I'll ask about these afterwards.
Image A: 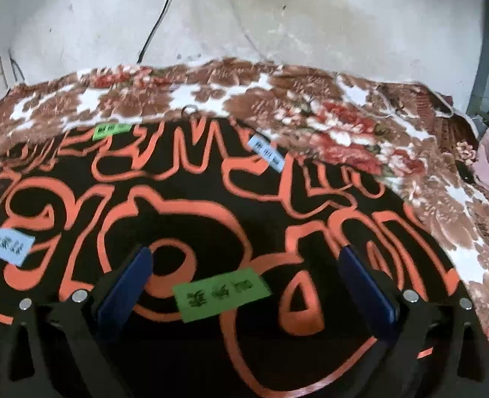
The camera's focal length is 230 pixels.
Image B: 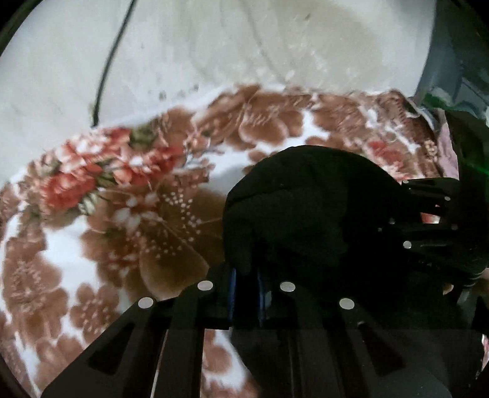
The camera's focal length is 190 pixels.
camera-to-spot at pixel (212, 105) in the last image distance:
0.323 meters
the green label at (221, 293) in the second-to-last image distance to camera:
0.114 meters
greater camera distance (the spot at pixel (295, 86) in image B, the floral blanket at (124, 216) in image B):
the spot at pixel (295, 86) in image B
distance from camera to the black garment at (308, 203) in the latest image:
0.128 meters
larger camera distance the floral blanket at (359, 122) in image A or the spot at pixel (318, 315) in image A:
the floral blanket at (359, 122) in image A
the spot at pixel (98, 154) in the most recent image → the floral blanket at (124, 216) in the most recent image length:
0.126 meters
